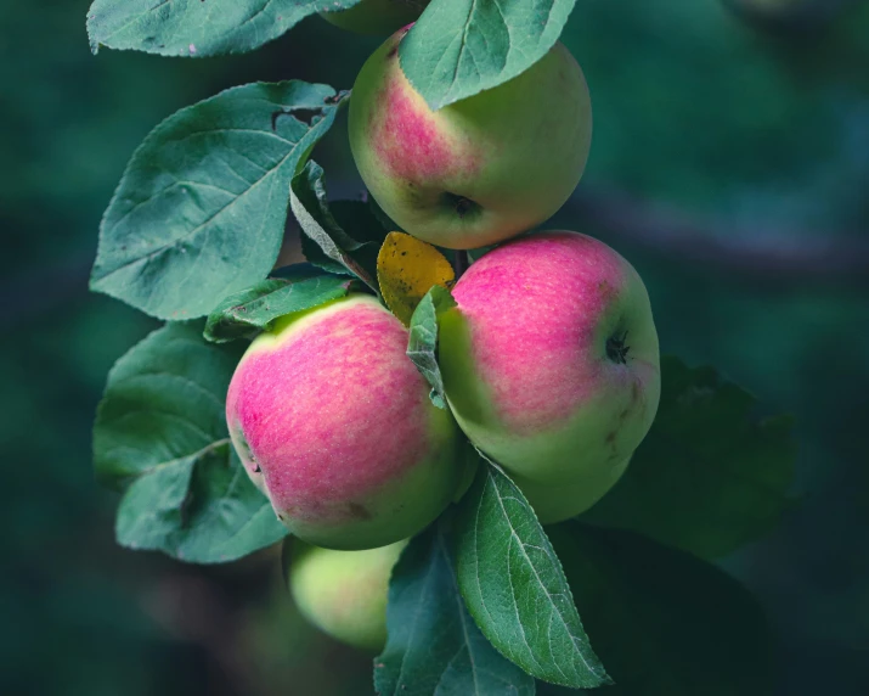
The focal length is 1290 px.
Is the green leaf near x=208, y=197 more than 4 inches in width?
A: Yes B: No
B

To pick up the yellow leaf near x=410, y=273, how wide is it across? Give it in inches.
0.7 inches

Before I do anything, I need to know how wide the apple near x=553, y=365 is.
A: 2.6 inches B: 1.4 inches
A

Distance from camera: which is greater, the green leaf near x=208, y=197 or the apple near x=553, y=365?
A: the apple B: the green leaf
B

